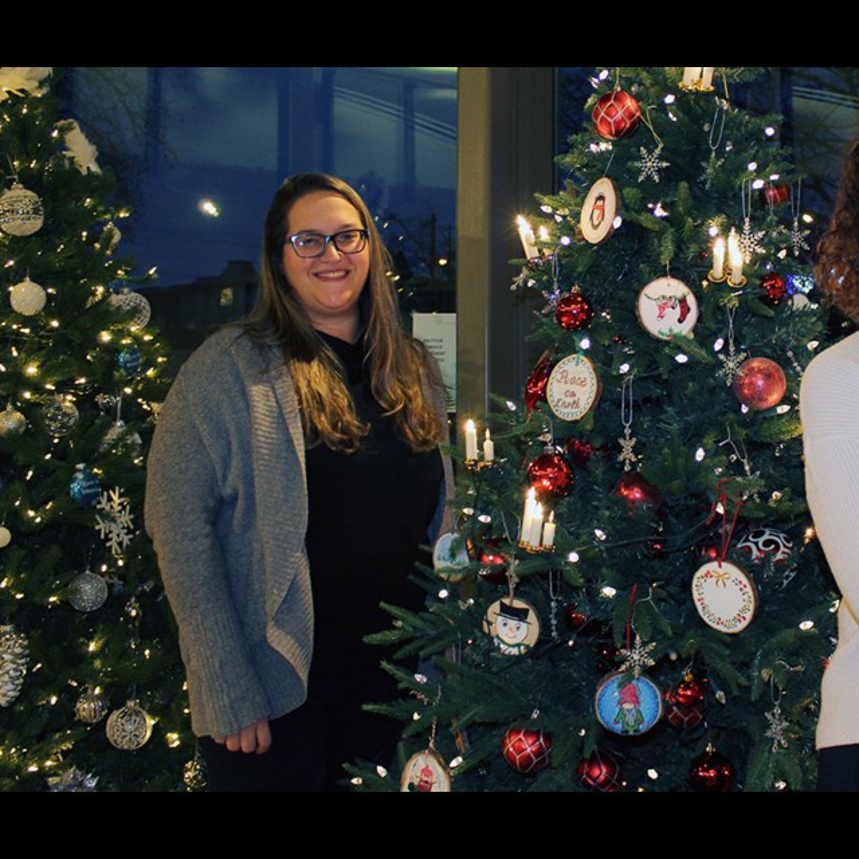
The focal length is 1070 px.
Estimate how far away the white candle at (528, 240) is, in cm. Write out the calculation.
Edges: (519, 214), (534, 260)
True size ≈ 11.5 cm
Size in pixels = √((534 - 519)² + (260 - 214)²) = 48 px
Depth = focal length · true size / size in pixels = 1070 · 11.5 / 48 = 256.4 cm
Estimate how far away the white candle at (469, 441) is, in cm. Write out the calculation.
Edges: (469, 418), (472, 463)
True size ≈ 10.6 cm
Size in pixels = √((472 - 469)² + (463 - 418)²) = 45 px
Depth = focal length · true size / size in pixels = 1070 · 10.6 / 45 = 252.0 cm
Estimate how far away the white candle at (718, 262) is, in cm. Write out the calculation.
Edges: (721, 236), (716, 282)
True size ≈ 9.8 cm
Size in pixels = √((721 - 716)² + (282 - 236)²) = 46 px
Depth = focal length · true size / size in pixels = 1070 · 9.8 / 46 = 228.0 cm
